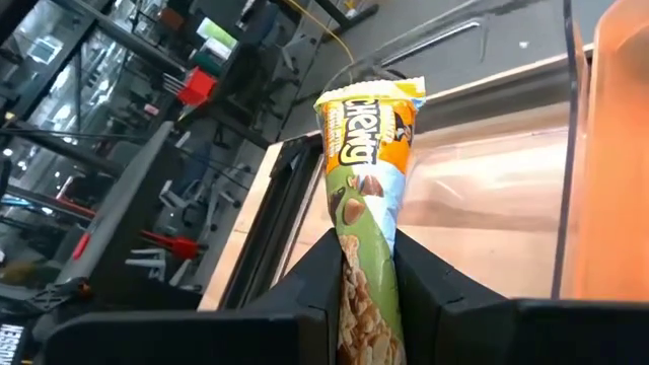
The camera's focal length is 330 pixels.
For point (200, 100) versus the tan-and-green granola bar at (364, 173), the deeper object is point (200, 100).
For point (95, 118) versus point (547, 272), the deeper object is point (95, 118).
For point (295, 22) versus point (445, 254), the deeper object is point (295, 22).
For point (194, 257) versus point (606, 248), the deeper object is point (194, 257).
The actual distance between point (295, 22) and the tan-and-green granola bar at (364, 173) is close to 3.912 m.
Point (547, 272) and point (194, 257) sit about 3.248 m from each other.
